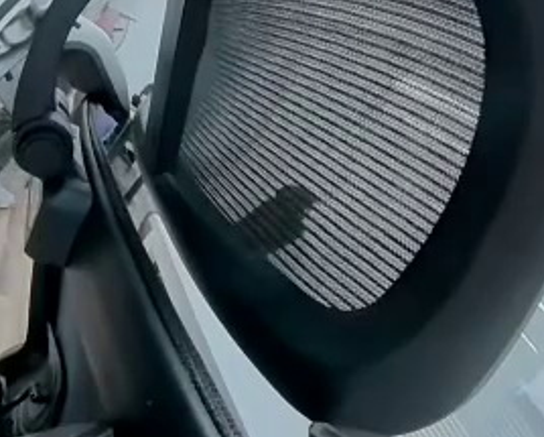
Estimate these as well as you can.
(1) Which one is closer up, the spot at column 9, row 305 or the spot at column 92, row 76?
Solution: The spot at column 92, row 76
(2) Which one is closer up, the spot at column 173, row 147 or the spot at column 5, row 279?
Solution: The spot at column 173, row 147
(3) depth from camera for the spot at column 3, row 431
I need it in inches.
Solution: 6.7 inches
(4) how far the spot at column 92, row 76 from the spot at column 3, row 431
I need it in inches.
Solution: 13.7 inches
